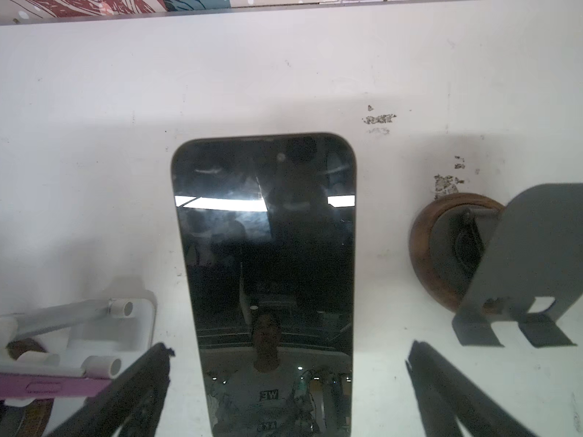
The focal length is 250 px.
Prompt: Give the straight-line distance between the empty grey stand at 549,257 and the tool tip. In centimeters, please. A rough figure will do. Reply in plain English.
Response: The gap between the jaw tips and the empty grey stand at 549,257 is about 15 centimeters.

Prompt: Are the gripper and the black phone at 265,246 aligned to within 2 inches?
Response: yes

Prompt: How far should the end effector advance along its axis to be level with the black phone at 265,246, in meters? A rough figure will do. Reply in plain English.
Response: In the gripper's forward direction, the gap from the tips to the black phone at 265,246 measures 0.02 meters.

